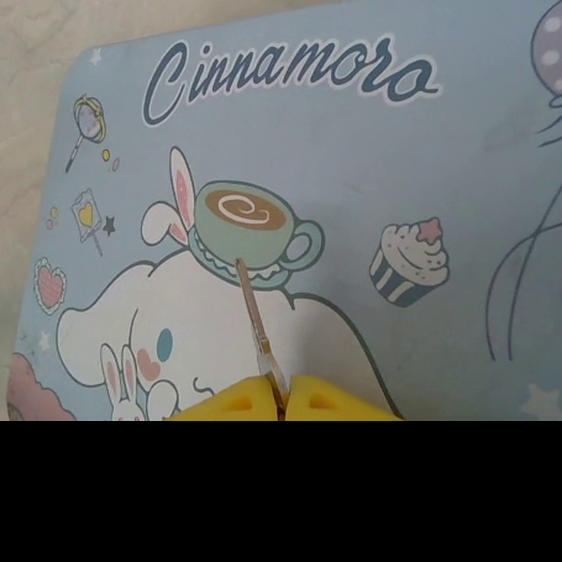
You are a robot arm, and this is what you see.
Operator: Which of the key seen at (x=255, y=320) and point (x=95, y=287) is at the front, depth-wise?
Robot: the key seen at (x=255, y=320)
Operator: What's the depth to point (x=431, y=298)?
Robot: Its depth is about 8.2 centimetres.
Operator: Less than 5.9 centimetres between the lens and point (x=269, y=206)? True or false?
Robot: false
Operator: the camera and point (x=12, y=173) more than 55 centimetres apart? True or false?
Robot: false
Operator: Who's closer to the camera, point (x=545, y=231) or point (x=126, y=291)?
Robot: Point (x=545, y=231) is closer.
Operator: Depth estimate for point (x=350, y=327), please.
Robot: It's roughly 9.0 centimetres from the lens.
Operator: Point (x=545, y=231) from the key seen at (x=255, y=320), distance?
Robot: About 5.5 centimetres, straight-line.
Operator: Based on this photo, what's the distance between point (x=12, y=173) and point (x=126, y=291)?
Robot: It comes to 26.1 centimetres.
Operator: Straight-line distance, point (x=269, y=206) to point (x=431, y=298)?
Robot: They're about 3.8 centimetres apart.
